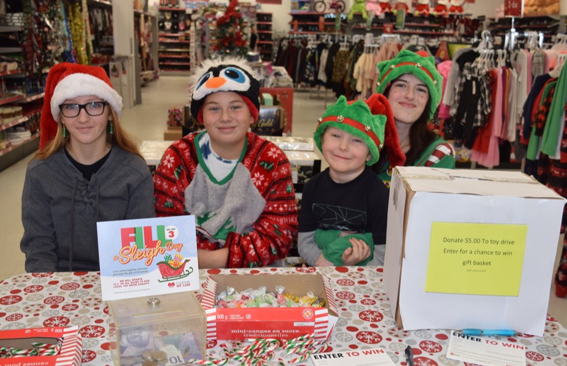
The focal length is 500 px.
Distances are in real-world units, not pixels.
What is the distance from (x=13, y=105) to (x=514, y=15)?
625 cm

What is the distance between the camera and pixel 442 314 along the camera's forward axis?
3.76ft

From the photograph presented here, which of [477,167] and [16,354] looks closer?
[16,354]

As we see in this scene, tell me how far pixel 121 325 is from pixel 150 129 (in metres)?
7.28

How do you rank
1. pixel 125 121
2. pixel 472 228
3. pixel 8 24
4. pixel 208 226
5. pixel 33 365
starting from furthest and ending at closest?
1. pixel 125 121
2. pixel 8 24
3. pixel 208 226
4. pixel 472 228
5. pixel 33 365

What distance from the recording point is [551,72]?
4.00 metres

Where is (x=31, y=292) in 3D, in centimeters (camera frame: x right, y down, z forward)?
(-66, 29, 130)

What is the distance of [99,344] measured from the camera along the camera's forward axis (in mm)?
1079

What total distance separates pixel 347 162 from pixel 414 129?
64cm

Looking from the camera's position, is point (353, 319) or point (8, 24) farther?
point (8, 24)

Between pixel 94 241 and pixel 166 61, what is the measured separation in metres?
17.0

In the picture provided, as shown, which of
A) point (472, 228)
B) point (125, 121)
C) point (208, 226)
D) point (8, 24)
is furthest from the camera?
point (125, 121)

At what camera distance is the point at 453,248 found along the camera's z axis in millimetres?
1098

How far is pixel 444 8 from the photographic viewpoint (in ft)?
41.2

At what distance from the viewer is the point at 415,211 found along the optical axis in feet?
3.52

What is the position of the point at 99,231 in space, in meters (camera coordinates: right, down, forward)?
(-0.37, 0.10, 1.01)

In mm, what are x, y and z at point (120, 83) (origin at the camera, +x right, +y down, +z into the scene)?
(-3113, -1900, 9500)

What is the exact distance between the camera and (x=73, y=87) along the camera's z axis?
1.72 metres

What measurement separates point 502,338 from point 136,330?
2.66ft

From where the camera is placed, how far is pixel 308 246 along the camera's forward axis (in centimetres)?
186

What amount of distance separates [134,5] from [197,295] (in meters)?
10.7

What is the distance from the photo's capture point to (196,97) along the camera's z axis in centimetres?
192

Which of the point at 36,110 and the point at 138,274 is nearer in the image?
the point at 138,274
